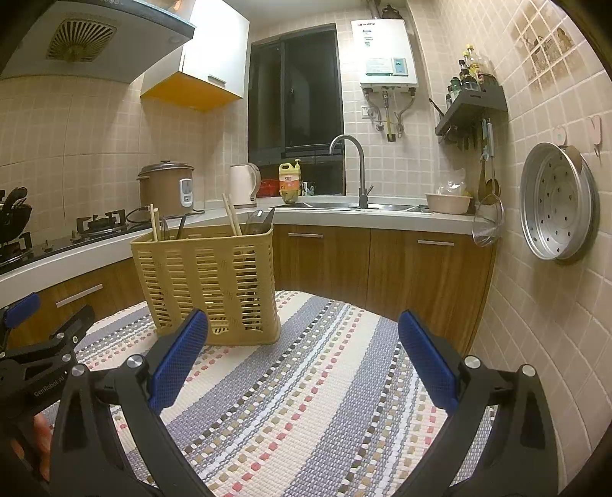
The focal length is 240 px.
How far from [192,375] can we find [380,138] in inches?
56.48

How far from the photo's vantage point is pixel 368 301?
2.981 feet

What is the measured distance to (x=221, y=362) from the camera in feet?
0.821

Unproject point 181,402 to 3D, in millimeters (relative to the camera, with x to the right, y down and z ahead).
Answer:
(-128, 160, 181)

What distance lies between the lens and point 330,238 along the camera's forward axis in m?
0.895

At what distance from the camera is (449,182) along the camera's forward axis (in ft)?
2.906

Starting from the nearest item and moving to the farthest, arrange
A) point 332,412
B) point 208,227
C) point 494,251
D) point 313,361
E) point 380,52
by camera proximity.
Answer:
point 332,412, point 313,361, point 208,227, point 494,251, point 380,52

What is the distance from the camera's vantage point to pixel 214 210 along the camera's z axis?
45.72 inches

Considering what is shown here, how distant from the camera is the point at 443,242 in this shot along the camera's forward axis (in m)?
0.747

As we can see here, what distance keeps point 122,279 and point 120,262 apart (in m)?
0.046

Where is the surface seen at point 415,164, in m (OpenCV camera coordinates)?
(0.647, -0.499, 1.219)

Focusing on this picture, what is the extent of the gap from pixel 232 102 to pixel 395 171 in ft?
3.808

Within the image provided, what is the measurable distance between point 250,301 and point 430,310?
817 mm

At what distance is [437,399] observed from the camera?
0.207 ft

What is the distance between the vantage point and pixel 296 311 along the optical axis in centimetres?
36.5

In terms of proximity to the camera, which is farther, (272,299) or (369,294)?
(369,294)

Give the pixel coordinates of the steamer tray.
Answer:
[557, 201]

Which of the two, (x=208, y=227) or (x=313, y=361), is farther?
(x=208, y=227)
